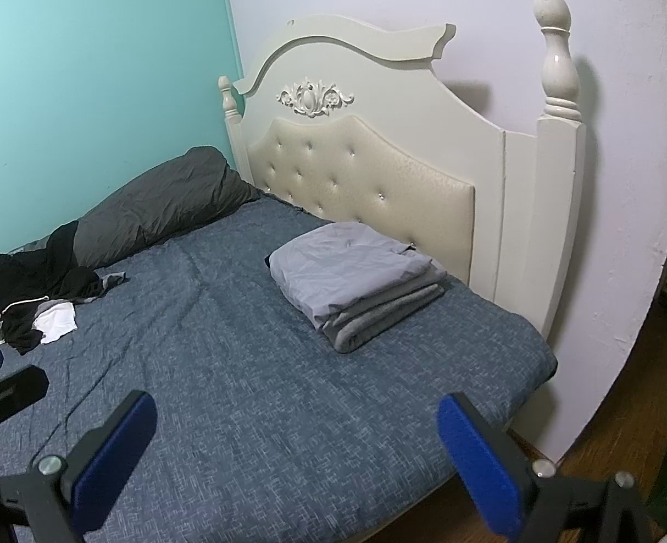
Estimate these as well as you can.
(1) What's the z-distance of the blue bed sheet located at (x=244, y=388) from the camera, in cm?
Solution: Depth: 53.0 centimeters.
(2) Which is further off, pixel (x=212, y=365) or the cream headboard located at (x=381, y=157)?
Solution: The cream headboard located at (x=381, y=157) is the farther one.
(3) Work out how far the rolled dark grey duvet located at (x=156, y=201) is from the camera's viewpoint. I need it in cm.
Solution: Maybe 112.4 centimeters.
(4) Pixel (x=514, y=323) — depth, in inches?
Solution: I'd estimate 20.7 inches.
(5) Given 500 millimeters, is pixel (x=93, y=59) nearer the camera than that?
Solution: no
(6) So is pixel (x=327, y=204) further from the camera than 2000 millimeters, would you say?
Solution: no
